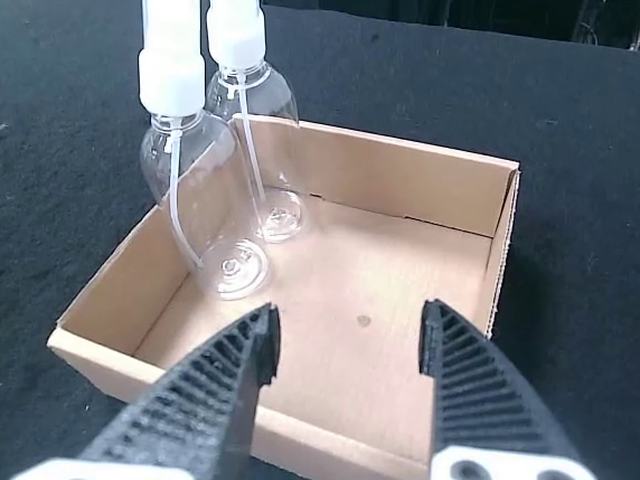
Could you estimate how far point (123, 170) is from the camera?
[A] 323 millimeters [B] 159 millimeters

[A] 323 millimeters

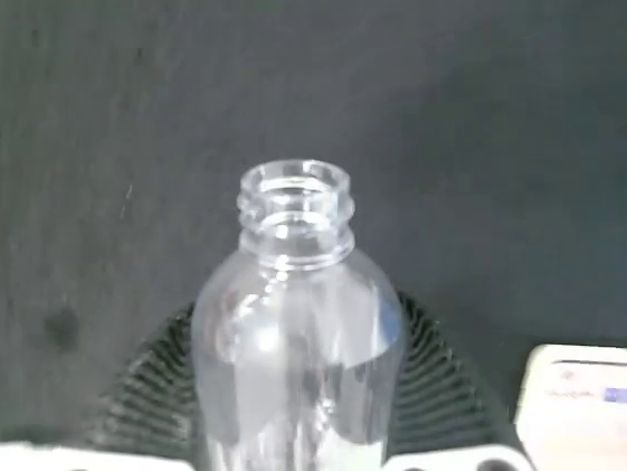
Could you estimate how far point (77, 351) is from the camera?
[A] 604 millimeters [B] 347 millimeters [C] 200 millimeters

[C] 200 millimeters

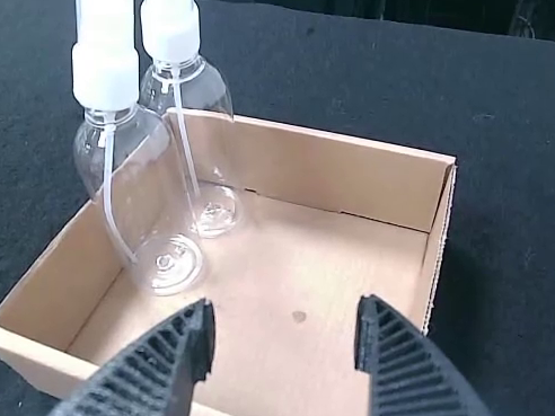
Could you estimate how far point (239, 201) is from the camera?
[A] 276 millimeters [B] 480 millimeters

[A] 276 millimeters

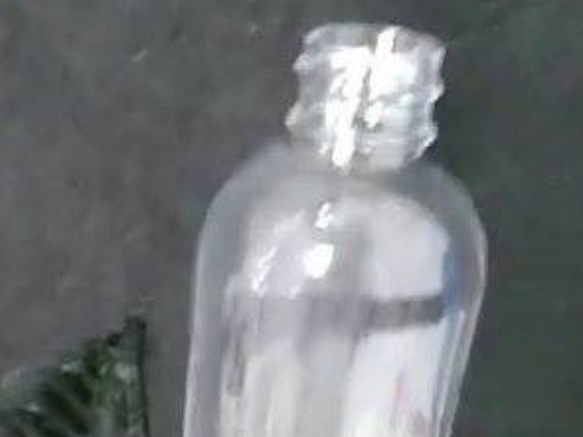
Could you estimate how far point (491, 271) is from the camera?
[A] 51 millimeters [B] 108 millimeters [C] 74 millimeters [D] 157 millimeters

[D] 157 millimeters

